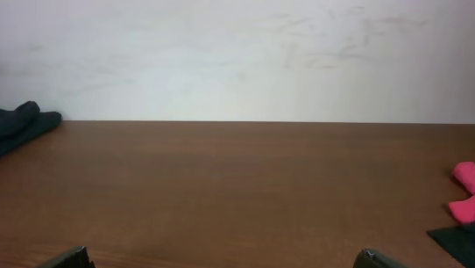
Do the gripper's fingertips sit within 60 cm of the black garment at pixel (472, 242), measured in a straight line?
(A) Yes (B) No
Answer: (A) Yes
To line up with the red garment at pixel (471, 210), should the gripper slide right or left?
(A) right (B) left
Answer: (A) right
